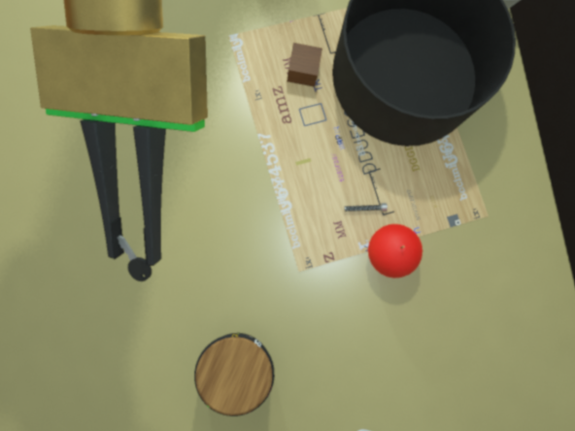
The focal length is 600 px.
Tell me the distance from the viewpoint to the bolt at [364, 208]. Give it in cm. Round it. 75
Depth check: which is nearer the camera, the pot at [421, 52] or point [92, 64]? point [92, 64]
Compute the depth of the key at [135, 263] in camera coordinates. Give it in cm. Round it. 47
